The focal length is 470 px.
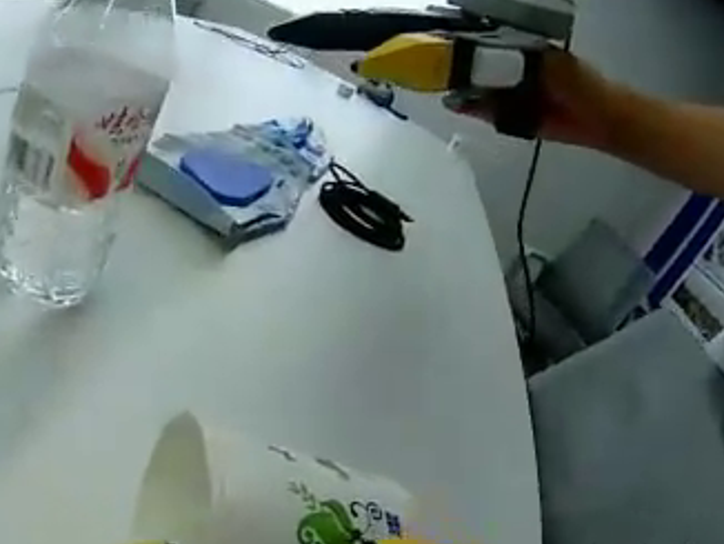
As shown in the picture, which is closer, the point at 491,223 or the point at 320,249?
the point at 320,249

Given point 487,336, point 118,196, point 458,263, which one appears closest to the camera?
point 118,196

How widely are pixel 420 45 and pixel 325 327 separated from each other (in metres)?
0.183

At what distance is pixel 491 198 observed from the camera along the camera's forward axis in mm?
2461

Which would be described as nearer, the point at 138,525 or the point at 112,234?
the point at 138,525

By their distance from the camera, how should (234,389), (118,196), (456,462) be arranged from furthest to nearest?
(456,462) → (234,389) → (118,196)

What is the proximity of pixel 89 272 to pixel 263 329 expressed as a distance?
0.348 ft

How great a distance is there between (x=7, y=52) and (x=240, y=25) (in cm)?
231.0

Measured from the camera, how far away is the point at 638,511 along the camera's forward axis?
24.2 centimetres

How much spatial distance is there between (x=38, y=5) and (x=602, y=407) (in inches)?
46.67

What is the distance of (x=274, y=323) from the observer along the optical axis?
27.4cm

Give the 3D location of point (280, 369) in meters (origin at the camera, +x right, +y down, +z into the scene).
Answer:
(-0.043, 0.052, 0.244)

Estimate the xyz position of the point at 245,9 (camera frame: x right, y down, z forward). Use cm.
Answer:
(-59.2, -155.3, 236.7)

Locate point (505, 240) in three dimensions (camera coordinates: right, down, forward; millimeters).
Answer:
(799, -186, 2517)

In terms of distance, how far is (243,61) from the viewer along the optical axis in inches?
41.42

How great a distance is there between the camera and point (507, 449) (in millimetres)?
315

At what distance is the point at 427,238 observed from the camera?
1.957ft

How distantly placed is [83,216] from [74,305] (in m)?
0.056

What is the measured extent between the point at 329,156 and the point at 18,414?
0.557m

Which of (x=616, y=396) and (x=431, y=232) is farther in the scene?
(x=431, y=232)

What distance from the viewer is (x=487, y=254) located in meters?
0.732

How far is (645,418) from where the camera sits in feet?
0.988

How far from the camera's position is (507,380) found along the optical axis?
1.325 feet
